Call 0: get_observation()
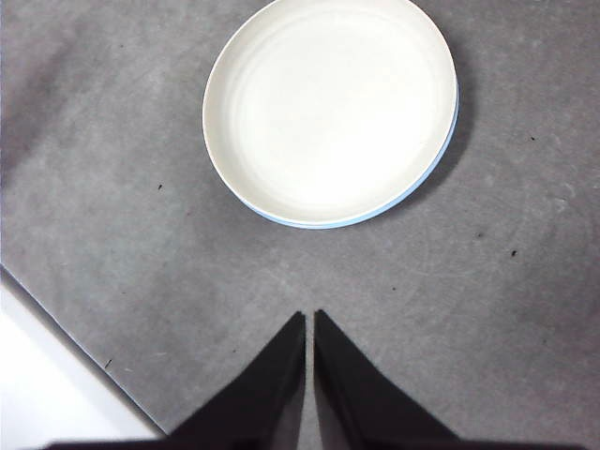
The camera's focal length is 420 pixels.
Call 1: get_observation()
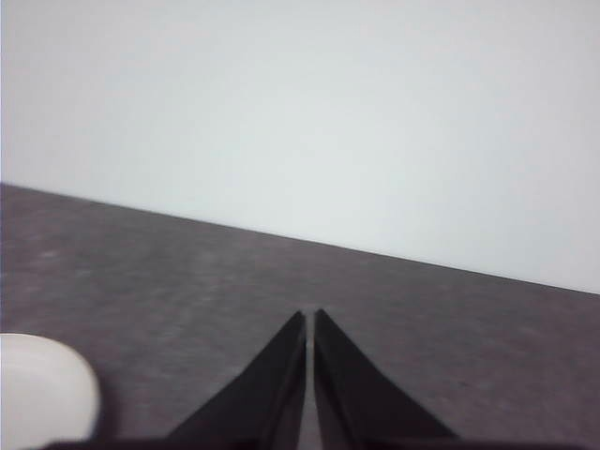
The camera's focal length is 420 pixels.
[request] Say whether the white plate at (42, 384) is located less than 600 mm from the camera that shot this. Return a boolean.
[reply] true
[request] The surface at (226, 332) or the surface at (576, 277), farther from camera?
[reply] the surface at (576, 277)
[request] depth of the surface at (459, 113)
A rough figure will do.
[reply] 650 mm
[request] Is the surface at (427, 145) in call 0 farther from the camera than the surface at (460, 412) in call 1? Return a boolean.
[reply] false
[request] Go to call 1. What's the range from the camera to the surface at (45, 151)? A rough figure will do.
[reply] 799 mm
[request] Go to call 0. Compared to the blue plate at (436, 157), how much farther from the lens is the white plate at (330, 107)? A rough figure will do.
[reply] 61 mm
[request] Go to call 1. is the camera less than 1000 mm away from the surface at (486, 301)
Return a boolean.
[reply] true
